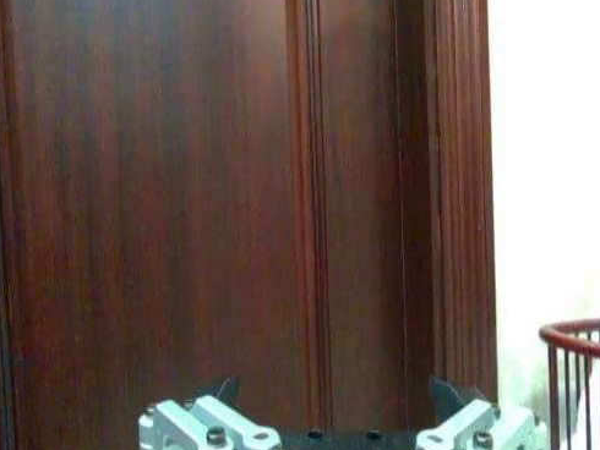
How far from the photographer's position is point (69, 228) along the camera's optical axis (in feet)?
1.75

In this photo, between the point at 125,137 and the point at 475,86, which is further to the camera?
the point at 125,137

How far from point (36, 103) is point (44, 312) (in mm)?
203

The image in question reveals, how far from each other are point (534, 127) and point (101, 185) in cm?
57.8

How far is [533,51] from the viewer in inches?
20.54

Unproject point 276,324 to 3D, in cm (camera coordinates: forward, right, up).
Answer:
(56.9, -3.3, -10.8)

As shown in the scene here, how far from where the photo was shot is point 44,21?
53.4cm

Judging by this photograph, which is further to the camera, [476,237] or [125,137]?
[125,137]

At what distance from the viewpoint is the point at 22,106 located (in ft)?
1.73

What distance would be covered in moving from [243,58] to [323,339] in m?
0.32

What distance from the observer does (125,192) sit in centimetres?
54.4

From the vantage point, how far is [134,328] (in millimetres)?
543

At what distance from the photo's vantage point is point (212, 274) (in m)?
0.56

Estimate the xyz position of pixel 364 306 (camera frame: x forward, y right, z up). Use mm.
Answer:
(584, 97, -91)

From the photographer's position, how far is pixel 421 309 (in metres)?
0.53

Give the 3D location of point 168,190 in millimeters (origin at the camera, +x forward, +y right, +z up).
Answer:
(552, -178, 35)

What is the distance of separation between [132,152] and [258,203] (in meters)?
0.17

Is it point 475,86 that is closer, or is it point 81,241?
point 475,86

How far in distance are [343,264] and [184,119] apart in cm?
27.1

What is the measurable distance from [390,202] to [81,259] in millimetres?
431

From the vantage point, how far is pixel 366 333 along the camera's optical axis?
1.911 feet
